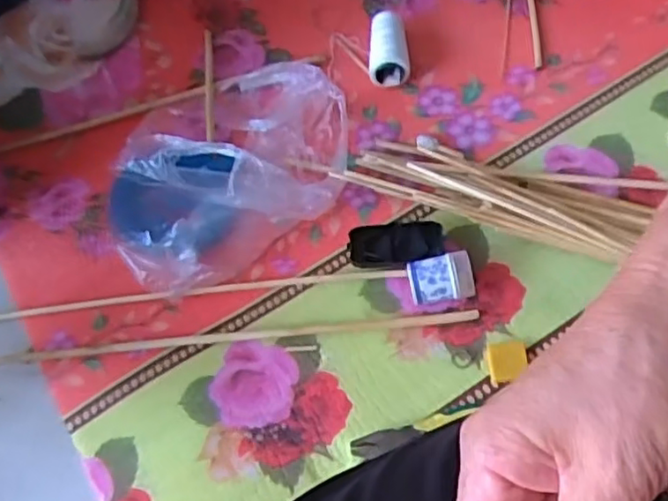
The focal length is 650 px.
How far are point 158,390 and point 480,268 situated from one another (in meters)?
0.39

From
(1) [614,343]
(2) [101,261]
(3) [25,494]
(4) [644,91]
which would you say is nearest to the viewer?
(1) [614,343]

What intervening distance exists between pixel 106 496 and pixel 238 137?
0.45 metres

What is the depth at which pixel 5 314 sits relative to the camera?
761 mm

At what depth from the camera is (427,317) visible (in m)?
0.72

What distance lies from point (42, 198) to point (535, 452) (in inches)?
30.42

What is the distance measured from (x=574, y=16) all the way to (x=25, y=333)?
845 mm

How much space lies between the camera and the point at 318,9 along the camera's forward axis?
968mm

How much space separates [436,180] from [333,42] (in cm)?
26.7

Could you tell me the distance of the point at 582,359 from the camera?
0.22 m

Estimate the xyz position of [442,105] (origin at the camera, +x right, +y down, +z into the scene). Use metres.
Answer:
(0.146, -0.194, 0.875)

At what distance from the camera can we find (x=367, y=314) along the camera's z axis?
746 millimetres

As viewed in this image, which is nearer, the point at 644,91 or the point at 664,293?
the point at 664,293

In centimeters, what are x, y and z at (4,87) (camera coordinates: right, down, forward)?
(-47.4, -23.4, 94.1)

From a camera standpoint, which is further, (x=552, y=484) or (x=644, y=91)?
(x=644, y=91)

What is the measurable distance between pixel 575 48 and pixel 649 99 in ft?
0.41

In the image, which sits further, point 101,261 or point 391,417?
point 101,261

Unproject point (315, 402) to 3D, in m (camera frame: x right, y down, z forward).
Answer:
(-0.019, 0.161, 0.690)

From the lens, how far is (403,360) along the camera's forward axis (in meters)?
0.71

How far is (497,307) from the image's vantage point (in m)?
0.72

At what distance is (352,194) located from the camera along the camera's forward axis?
0.83m

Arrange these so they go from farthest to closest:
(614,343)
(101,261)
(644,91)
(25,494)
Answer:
(644,91) > (101,261) > (25,494) > (614,343)

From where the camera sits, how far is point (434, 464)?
11.85 inches
